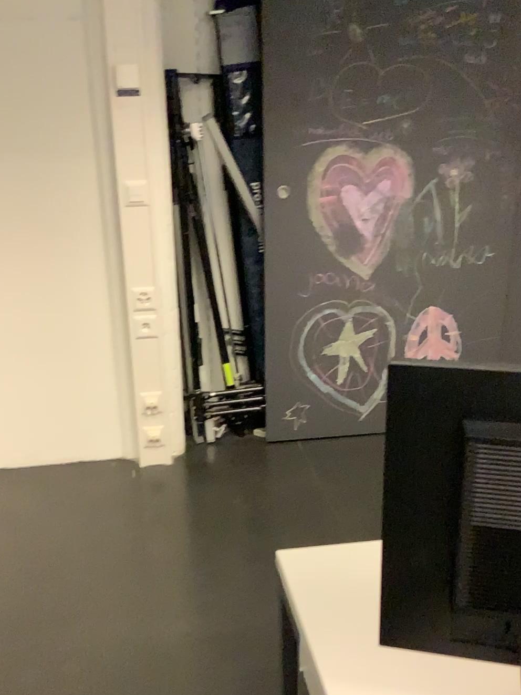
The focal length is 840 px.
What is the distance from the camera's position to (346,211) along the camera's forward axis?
10.9 feet

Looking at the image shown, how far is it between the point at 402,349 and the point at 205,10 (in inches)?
60.6

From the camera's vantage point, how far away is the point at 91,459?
11.3ft

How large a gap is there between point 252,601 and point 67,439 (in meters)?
1.25

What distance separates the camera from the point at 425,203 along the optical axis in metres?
3.37

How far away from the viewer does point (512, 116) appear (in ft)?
10.9

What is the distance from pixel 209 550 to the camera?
2.78 meters

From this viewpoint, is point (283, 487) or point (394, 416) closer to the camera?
point (394, 416)

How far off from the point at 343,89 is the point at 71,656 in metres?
2.20

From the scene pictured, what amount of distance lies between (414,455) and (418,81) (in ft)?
8.60

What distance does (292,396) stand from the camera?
11.7 feet

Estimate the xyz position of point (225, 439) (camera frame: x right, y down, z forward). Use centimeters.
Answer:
(-15, 40, 359)

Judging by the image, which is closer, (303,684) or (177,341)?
(303,684)

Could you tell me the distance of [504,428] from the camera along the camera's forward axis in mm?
838

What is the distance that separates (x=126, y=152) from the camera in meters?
3.05

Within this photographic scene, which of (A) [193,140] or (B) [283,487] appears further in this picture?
(A) [193,140]

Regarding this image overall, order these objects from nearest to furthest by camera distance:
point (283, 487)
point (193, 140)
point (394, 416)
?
point (394, 416), point (283, 487), point (193, 140)

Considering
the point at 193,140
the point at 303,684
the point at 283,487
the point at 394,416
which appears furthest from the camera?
the point at 193,140

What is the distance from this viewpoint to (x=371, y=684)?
1.09 m

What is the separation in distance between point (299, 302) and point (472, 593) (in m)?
2.56

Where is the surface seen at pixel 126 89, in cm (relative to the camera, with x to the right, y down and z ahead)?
(-47, -90, 298)

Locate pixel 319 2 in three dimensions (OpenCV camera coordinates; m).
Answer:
(0.21, -1.23, 3.08)

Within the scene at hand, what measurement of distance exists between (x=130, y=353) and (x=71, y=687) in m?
1.42
